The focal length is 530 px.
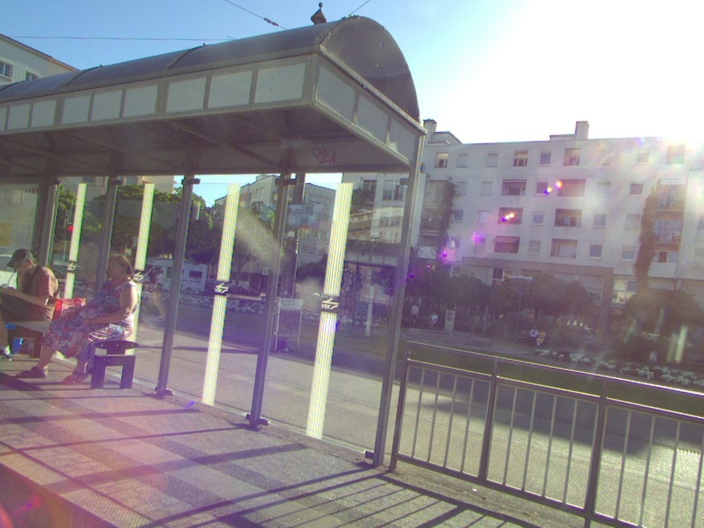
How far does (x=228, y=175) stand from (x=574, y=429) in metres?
6.15

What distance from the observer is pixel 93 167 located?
242 inches

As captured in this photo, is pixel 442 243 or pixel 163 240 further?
pixel 442 243

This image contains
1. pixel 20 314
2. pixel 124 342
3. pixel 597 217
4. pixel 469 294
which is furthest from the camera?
pixel 597 217

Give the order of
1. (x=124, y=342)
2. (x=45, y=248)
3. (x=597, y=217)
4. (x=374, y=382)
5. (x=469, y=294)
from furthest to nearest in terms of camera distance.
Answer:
(x=597, y=217) → (x=469, y=294) → (x=374, y=382) → (x=45, y=248) → (x=124, y=342)

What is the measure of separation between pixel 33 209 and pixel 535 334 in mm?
28510

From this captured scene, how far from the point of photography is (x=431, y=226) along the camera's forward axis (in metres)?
58.4

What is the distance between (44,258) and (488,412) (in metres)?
6.61

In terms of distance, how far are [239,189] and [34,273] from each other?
2.84 m

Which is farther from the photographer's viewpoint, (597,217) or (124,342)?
(597,217)

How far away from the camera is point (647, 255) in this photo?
45498mm

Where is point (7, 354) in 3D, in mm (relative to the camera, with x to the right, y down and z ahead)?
(-3827, 980, 5995)

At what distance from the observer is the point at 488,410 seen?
28.1 ft

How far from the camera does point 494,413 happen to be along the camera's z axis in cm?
813

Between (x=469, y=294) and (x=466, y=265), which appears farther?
(x=466, y=265)

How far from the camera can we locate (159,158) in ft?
19.4

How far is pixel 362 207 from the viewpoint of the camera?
208 feet

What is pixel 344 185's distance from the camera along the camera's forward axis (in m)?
4.49

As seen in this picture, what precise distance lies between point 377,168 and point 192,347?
8.04m

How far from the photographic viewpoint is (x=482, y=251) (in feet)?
178

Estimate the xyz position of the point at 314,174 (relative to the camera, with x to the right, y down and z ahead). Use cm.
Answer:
(-32, -75, 472)

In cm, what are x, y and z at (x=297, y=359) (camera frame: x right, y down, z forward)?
(-121, 208, 1190)

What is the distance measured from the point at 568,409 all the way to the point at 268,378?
549cm
